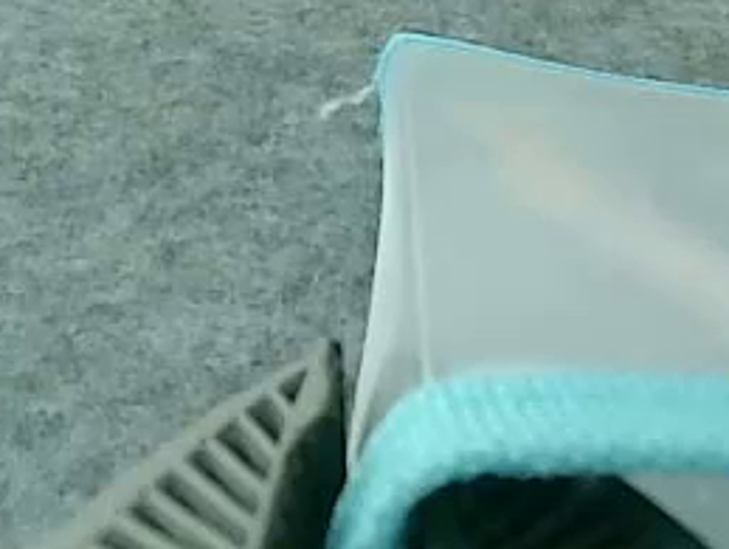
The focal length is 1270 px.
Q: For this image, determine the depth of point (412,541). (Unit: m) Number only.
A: 0.111
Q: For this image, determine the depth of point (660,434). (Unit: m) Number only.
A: 0.102
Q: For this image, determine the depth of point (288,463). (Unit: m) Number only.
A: 0.112
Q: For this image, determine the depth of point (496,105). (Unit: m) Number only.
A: 0.272
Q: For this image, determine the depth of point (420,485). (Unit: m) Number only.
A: 0.107
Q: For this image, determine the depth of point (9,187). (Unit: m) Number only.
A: 0.282
